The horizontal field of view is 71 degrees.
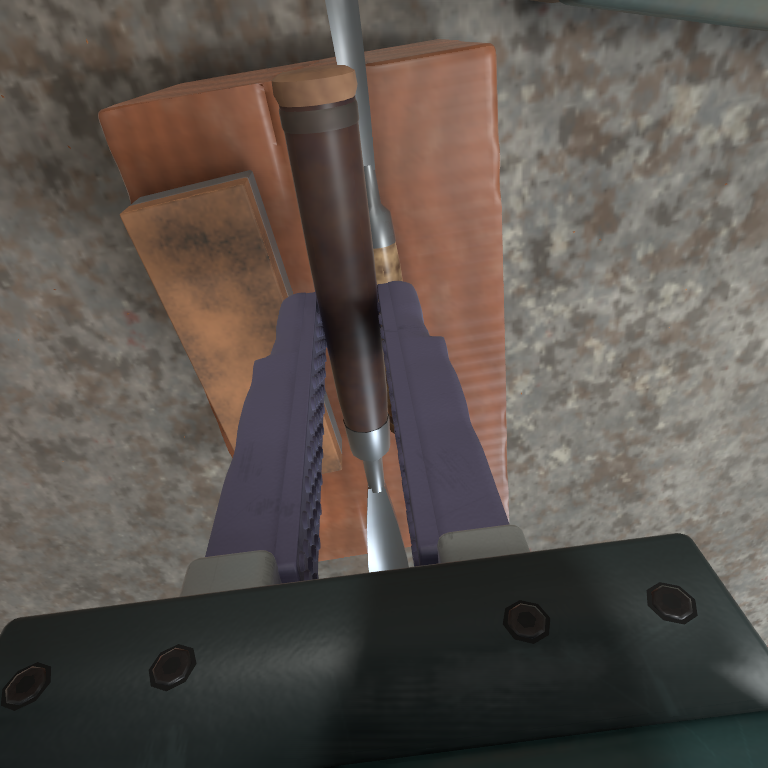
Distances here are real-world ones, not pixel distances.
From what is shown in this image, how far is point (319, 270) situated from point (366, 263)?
0.041ft

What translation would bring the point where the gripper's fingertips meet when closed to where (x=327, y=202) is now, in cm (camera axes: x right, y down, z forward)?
(-0.4, -2.2, -3.5)

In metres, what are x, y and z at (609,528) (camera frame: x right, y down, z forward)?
(0.241, 0.155, 0.579)

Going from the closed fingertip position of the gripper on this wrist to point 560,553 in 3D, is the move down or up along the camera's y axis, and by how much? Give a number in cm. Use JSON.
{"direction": "down", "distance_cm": 4.2}

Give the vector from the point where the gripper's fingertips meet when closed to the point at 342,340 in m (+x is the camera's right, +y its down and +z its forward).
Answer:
(-0.002, 0.010, -0.012)

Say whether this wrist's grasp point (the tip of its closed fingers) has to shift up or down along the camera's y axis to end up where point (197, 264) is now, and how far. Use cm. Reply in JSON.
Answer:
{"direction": "up", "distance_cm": 2.7}

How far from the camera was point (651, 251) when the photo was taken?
41.0cm

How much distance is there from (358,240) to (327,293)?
17mm

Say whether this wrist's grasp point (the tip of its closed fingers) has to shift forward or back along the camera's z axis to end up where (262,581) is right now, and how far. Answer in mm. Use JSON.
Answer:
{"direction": "back", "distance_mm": 94}

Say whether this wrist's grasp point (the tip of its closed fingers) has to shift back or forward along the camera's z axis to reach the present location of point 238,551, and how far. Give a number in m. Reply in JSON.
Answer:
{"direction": "back", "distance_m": 0.086}

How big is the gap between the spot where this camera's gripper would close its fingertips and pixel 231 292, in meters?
0.084

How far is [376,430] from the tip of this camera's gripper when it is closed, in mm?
39

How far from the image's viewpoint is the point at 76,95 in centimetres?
32.7

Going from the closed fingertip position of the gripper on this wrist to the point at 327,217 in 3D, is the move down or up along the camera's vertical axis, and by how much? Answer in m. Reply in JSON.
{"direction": "up", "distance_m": 0.019}

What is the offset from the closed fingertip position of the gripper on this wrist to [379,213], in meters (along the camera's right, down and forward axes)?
(0.008, -0.050, 0.062)

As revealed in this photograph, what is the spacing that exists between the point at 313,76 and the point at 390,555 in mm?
175

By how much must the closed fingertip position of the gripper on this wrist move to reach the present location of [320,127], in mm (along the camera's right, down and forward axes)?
(-4, -36, -45)

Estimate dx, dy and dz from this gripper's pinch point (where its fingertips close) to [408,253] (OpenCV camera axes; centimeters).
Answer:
(2.2, -3.9, 8.5)

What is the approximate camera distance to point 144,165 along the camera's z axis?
0.223 m

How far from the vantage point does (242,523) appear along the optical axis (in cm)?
8.5
